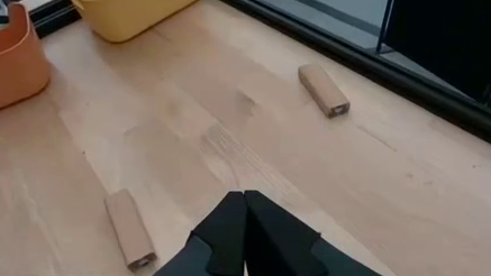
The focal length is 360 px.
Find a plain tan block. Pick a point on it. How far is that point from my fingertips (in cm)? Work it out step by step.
Where the fingertips would meet: at (246, 202), depth ≈ 10.9 cm
Plain tan block: at (135, 240), depth ≈ 31.1 cm
Ahead = object depth - fingertip depth = 31.1 - 10.9 = 20.2 cm
Right of the fingertips ≈ -7.5 cm
Down from the fingertips ≈ 6.7 cm
Straight-line distance = sqrt(ahead^2 + right^2 + down^2) = sqrt(20.2^2 + (-7.5)^2 + 6.7^2) = 22.6 cm
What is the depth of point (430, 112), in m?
0.359
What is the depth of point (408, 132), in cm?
34.9
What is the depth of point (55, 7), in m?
0.632
